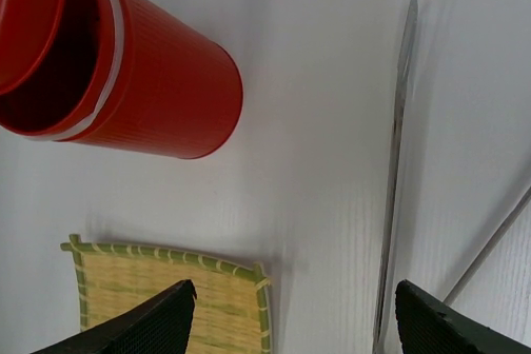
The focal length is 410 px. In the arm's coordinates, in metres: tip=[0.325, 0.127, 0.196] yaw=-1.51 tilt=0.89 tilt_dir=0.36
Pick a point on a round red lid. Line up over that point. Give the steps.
Round red lid: at (13, 10)
Spot straight below the gripper: (375, 249)
Error right in the image ≈ -0.121 m
Error up in the image ≈ 0.113 m
Image right, in the arm's axes = (cos(yaw), sin(yaw)) = (cos(-1.51), sin(-1.51)) = (0.061, -0.998)
Image up, in the arm's axes = (-sin(yaw), cos(yaw)) = (0.998, 0.061)
Move = error right · image right + error up · image up = -0.121 · (0.061, -0.998) + 0.113 · (0.998, 0.061) = (0.105, 0.128) m
Target = tip + move = (0.325, 0.127) + (0.105, 0.128) = (0.430, 0.255) m
Distance to move = √(0.105² + 0.128²) = 0.166 m
Lined up before moving (within 0.02 m)? 0.166 ≥ 0.02, so no
